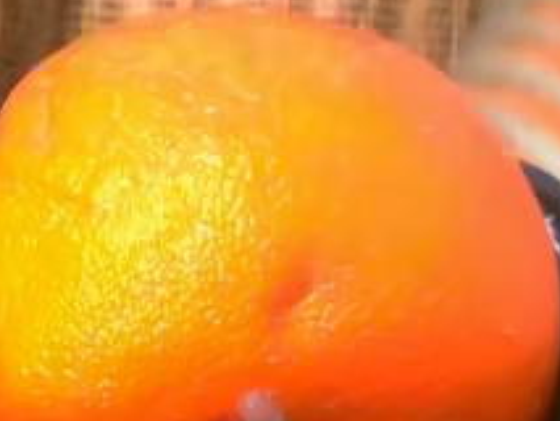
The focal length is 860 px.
<question>What distance separates the round orange fruit located at x=245, y=317 from the camera, in centimetres?</question>
<answer>7.9cm.</answer>
<question>If I'm looking through this camera, how far away is the spot at pixel x=335, y=274, in centimetres?</question>
<answer>8.2cm.</answer>
<question>The spot at pixel x=138, y=156 to the round orange fruit located at x=245, y=317, how far, in centimetres?</question>
<answer>1.9cm.</answer>
<question>How far away from the viewer does the spot at pixel x=138, y=156 sit, in centimetres?</question>
<answer>8.3cm.</answer>
<question>camera to the spot at pixel x=135, y=111 distance pls
(Unit: centimetres)</question>
<answer>8.6cm.</answer>
<question>Tell me the distance from the viewpoint to the spot at pixel x=17, y=272. (Unit: centimetres)</question>
<answer>8.2cm.</answer>
